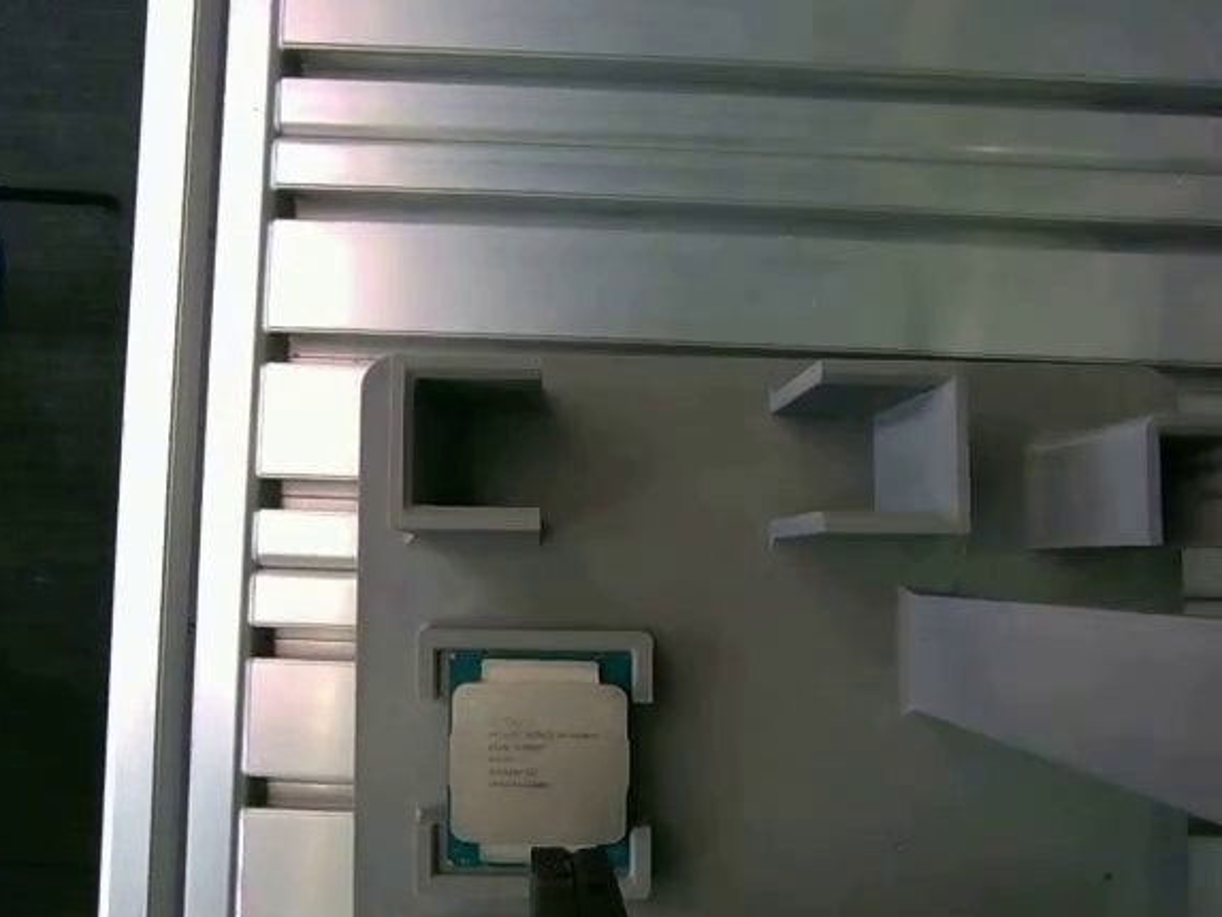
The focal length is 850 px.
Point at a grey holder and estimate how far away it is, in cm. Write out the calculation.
Position in the image: (1139, 480)
Edges: (1124, 423), (1124, 547)
Size in the image = 547 - 423 = 124 px
Actual size ≈ 2.8 cm
Depth = focal length · actual size / size in the image = 850 · 2.8 / 124 = 19.2 cm
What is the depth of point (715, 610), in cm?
22.1
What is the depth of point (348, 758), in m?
0.23
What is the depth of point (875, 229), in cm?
23.2
